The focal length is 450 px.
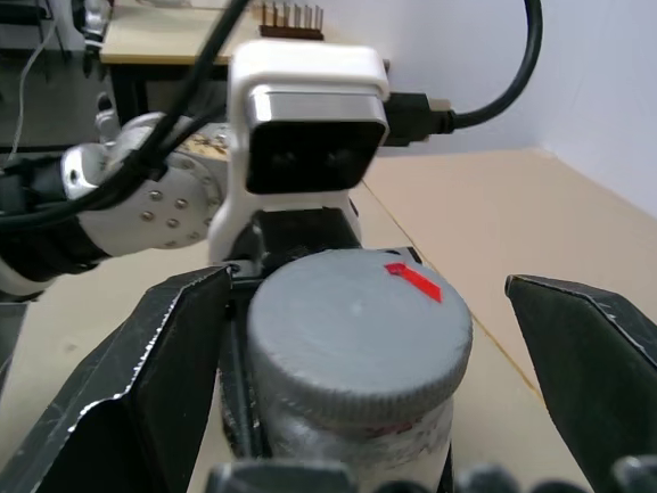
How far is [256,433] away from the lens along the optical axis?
10.5 cm

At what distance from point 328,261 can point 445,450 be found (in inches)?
1.98

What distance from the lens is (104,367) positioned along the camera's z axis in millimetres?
63

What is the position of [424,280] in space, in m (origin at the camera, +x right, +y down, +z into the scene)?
(0.022, 0.008, 0.102)

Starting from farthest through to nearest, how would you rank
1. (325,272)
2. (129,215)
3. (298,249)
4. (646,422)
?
(129,215), (298,249), (325,272), (646,422)

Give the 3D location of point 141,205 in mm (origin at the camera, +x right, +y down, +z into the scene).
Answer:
(-87, -19, 211)

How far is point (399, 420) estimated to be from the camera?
0.080 metres

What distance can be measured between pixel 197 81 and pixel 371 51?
5.4cm

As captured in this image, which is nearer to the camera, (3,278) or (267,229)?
(267,229)

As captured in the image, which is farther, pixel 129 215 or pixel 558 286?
pixel 129 215

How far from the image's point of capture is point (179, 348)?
71 millimetres

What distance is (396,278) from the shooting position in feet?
0.337

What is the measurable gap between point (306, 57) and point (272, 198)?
48 millimetres

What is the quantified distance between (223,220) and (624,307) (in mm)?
131

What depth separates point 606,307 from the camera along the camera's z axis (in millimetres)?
73

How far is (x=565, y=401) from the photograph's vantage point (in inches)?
3.21

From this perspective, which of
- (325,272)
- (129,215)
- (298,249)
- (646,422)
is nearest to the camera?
(646,422)

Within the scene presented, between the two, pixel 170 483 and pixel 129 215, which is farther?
pixel 129 215

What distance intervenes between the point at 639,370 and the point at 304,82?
0.104 m

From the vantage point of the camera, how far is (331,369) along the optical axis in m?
0.080

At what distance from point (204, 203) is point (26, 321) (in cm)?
24.8

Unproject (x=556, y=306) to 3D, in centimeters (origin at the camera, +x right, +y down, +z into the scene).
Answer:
(4.3, 1.1, 8.4)

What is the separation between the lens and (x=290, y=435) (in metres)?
0.087
